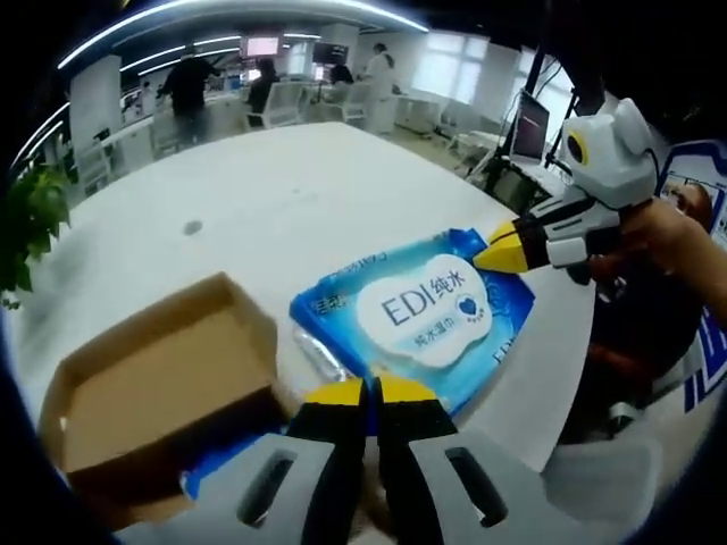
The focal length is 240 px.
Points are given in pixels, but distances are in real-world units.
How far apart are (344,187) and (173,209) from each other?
0.38 m

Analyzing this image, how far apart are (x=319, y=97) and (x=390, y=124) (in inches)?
51.19

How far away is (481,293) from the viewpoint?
17.6cm

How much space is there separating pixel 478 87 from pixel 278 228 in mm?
4849

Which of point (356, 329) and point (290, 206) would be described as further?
point (290, 206)

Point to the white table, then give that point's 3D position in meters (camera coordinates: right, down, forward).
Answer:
[284, 193], at (-0.175, -0.154, 0.440)

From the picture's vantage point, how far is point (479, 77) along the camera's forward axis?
303.6 centimetres

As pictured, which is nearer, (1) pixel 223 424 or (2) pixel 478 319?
(1) pixel 223 424

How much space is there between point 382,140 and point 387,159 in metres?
0.22

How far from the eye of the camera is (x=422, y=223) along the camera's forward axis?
43.7 centimetres

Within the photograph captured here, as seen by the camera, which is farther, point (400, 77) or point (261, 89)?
point (400, 77)

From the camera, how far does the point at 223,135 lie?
2017 millimetres

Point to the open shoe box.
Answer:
(159, 380)

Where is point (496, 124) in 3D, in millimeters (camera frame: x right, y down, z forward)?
(2212, -2599, 3260)

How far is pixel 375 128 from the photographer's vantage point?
129.18 inches

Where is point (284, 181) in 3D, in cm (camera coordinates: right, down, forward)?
(-19.1, -19.6, 47.5)

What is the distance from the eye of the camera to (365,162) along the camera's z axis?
1.999 feet

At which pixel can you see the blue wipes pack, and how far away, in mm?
[415, 312], 152 mm

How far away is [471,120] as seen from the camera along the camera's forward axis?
3518 millimetres

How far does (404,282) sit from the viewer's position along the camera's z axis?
0.542ft
